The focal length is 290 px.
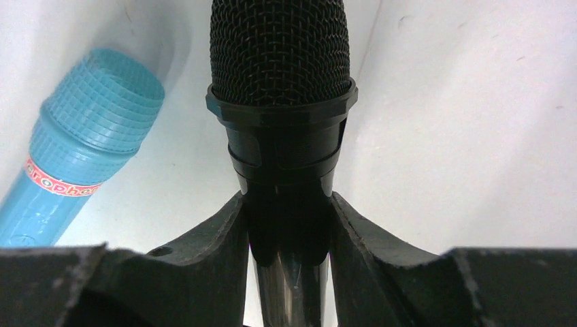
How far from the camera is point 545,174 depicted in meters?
0.18

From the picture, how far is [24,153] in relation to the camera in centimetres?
17.4

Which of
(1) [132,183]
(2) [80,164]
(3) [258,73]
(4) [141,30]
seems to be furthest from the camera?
(1) [132,183]

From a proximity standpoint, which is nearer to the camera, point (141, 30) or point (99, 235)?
point (141, 30)

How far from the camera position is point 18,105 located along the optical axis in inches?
6.49

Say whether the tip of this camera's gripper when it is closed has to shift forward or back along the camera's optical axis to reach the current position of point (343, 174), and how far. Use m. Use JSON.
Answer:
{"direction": "forward", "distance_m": 0.030}

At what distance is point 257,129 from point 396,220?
0.13 meters

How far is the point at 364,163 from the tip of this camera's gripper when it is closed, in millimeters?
56

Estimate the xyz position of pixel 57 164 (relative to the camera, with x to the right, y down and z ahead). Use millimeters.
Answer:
(-106, 0, 132)

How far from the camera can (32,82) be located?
16.1 centimetres

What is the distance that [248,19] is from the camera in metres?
0.09

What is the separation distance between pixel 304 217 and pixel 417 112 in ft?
0.32

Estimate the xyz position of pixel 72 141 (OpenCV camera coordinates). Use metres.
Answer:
(-0.096, -0.010, 0.128)

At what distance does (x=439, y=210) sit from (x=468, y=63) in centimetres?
9.0

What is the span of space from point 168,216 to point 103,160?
65mm

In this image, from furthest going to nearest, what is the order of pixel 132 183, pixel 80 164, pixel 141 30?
1. pixel 132 183
2. pixel 141 30
3. pixel 80 164

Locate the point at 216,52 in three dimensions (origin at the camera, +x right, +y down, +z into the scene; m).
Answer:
(-0.025, -0.037, 0.096)

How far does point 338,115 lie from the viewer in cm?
10.1

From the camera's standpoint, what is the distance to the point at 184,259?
2.58 inches

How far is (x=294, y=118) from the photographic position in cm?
9.4

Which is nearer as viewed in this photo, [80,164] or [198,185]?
[80,164]

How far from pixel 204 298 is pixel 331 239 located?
0.263 ft

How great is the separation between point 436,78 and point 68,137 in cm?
18.5

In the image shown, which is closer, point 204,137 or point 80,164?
point 80,164

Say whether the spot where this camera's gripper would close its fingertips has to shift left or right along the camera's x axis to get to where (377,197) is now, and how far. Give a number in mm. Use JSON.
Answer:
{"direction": "right", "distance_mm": 55}

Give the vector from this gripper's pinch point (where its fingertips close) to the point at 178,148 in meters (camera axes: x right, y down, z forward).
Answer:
(-0.066, -0.027, 0.024)

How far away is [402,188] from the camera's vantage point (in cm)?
18.2
